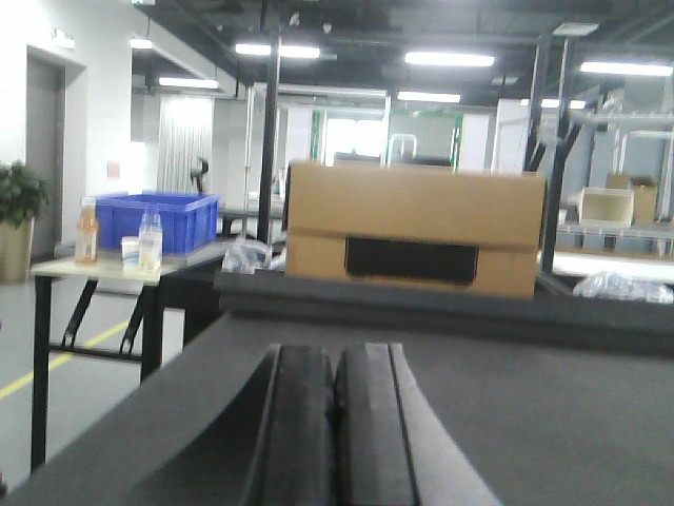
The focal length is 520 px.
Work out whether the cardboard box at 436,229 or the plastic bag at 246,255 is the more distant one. the plastic bag
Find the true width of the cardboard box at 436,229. 0.21 m
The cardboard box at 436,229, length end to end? 0.46 m
